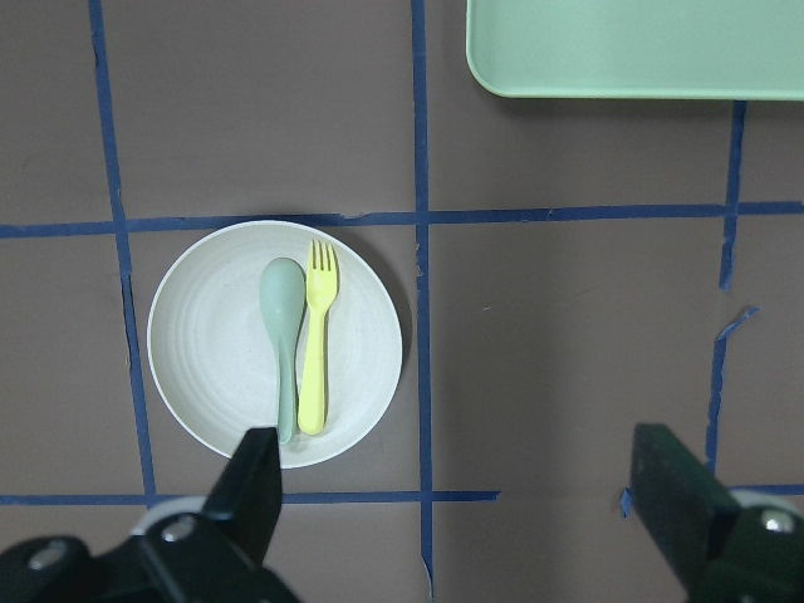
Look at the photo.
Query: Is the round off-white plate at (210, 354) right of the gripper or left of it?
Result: left
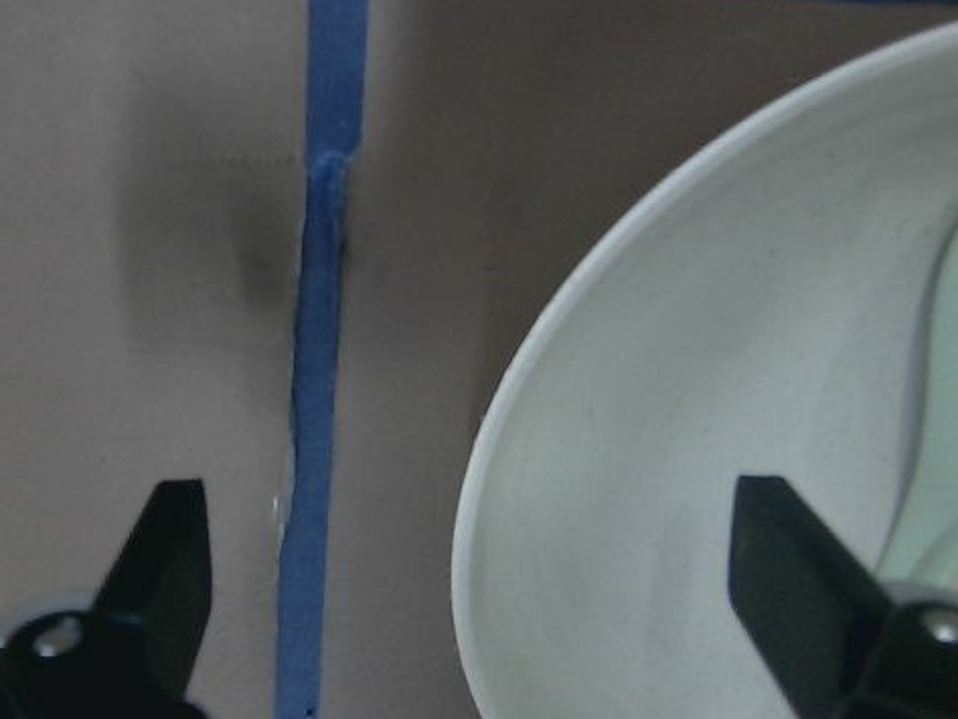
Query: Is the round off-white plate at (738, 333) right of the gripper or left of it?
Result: right
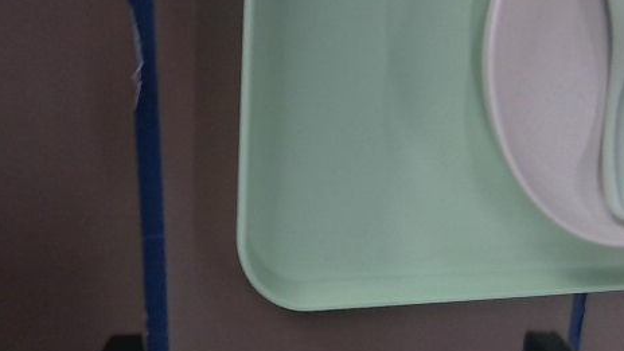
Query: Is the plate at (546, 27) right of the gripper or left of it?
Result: right
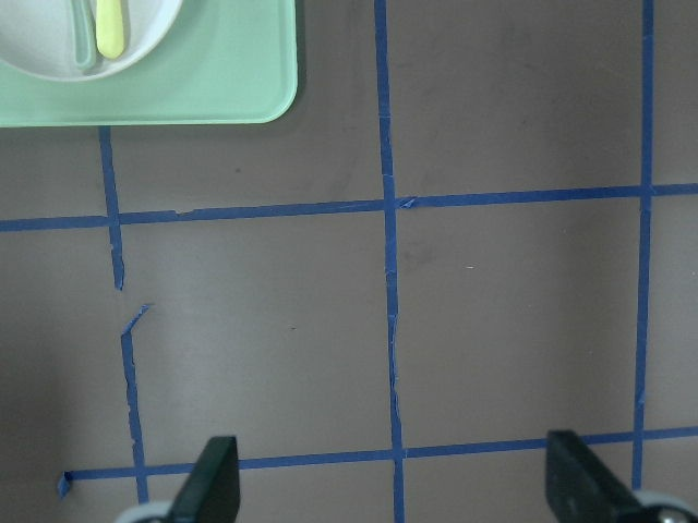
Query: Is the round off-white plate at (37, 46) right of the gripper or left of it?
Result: left
